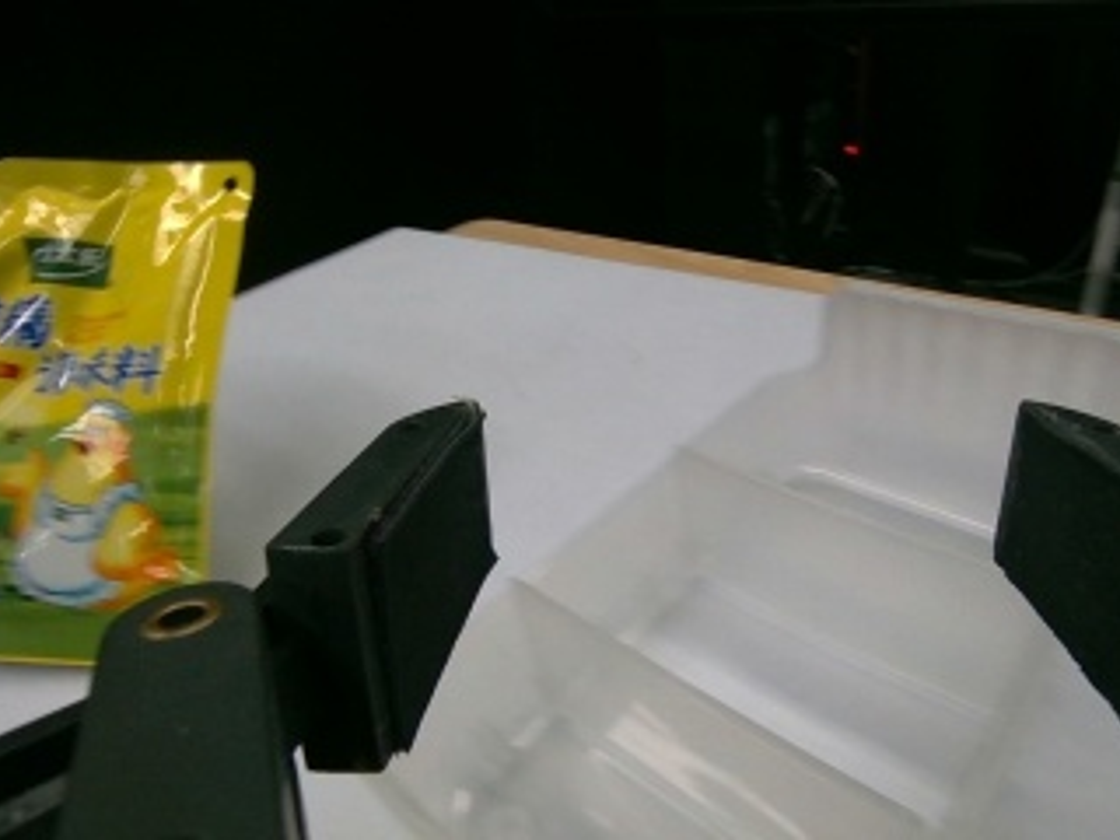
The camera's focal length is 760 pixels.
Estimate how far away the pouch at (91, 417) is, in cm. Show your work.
True size ~ 20.0 cm
Edge pixels: (88, 663), (96, 162)
Apparent size = sqrt((96 - 88)**2 + (663 - 162)**2) = 501 px
Distance = focal length * true size / apparent size = 760 * 20.0 / 501 = 30.3 cm
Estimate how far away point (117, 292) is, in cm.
30.0
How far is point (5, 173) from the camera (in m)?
0.304
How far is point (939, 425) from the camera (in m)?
0.293
